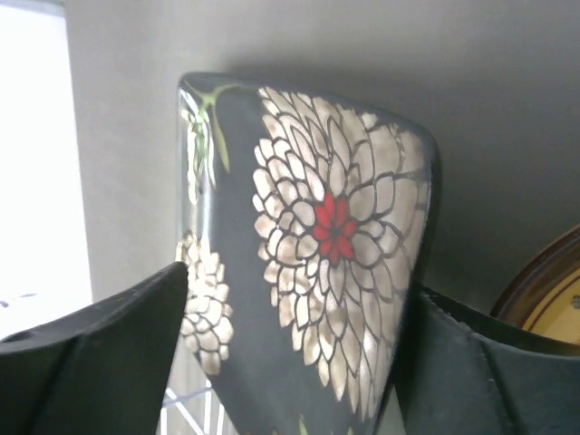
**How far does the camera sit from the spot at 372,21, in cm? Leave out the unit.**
13.9

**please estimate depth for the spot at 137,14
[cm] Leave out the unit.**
29.4

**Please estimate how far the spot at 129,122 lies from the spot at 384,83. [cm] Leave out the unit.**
28.4

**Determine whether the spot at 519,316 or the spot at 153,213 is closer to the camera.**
spot at 519,316

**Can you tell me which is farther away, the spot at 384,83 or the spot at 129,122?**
spot at 129,122

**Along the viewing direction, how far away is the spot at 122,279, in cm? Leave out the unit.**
43.5

